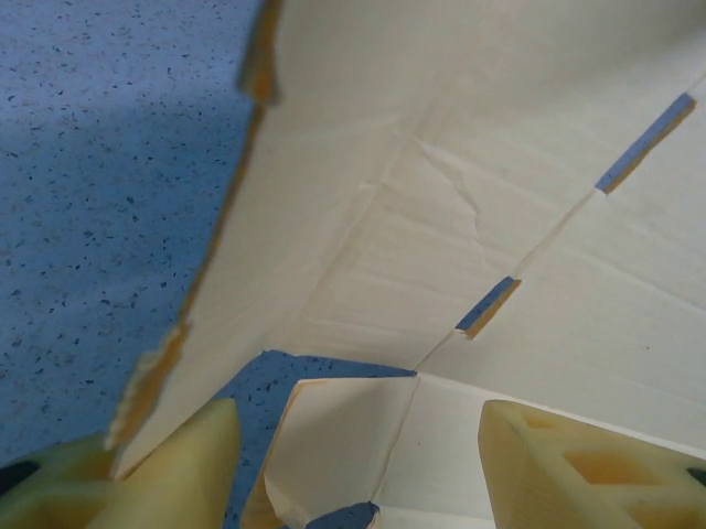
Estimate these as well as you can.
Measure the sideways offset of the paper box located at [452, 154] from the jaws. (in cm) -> 1.5 centimeters to the right.
